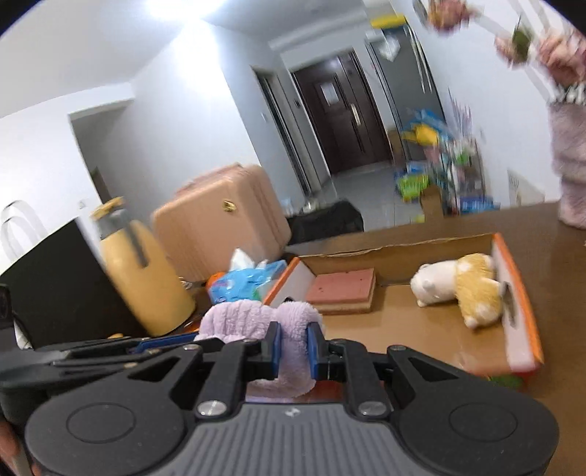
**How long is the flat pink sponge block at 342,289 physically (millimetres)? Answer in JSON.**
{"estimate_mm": 107}

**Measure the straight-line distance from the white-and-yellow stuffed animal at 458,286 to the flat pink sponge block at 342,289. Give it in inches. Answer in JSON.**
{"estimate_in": 6.8}

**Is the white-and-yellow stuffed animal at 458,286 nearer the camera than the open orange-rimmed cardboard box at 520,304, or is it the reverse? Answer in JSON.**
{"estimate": "open orange-rimmed cardboard box"}

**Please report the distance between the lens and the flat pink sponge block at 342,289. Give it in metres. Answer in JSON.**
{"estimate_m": 0.407}

